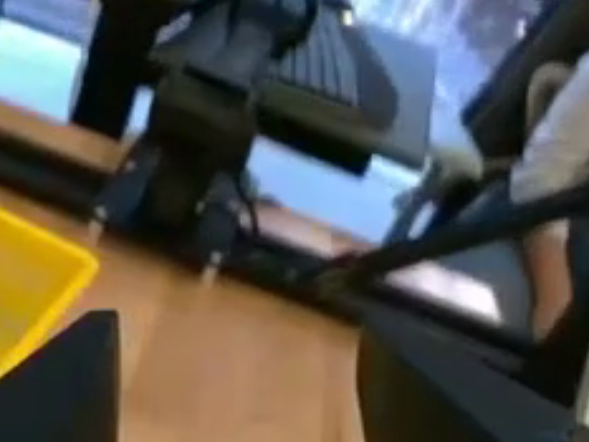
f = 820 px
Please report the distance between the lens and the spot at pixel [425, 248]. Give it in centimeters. approximately 72.1 centimeters
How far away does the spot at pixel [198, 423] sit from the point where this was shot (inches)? approximately 22.0 inches
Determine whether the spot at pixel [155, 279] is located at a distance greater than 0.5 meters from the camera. yes
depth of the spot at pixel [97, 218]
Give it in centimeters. approximately 69.5 centimeters
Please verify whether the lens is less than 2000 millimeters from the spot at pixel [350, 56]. yes
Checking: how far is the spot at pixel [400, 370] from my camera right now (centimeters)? approximately 9.3 centimeters
